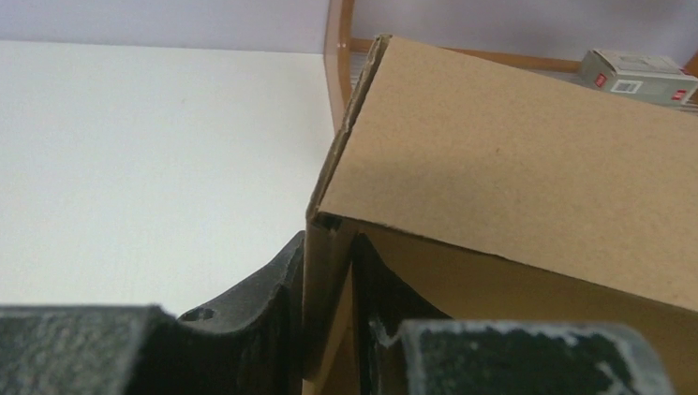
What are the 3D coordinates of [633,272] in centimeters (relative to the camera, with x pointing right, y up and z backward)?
(6.4, -1.7, -9.0)

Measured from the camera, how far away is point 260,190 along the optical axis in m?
0.299

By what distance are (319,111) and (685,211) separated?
0.308m

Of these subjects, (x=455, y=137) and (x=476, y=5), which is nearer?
(x=455, y=137)

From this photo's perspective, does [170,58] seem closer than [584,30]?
Yes

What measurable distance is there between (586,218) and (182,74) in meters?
0.372

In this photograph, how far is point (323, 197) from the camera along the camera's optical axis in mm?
90

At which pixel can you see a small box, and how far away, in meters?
[641,74], 0.431 meters

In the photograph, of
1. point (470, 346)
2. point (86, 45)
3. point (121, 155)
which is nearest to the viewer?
point (470, 346)

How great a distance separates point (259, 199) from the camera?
29.4 centimetres

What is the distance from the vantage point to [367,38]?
1.423 ft

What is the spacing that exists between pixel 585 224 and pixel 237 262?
20.7 cm

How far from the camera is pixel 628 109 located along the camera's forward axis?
121 mm

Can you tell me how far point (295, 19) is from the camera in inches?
15.80

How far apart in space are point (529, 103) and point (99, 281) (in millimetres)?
241

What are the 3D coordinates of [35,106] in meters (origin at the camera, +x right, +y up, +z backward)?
(-0.253, 0.074, -0.321)

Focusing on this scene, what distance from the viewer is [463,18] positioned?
0.436m

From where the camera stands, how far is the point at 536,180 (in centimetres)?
10.0
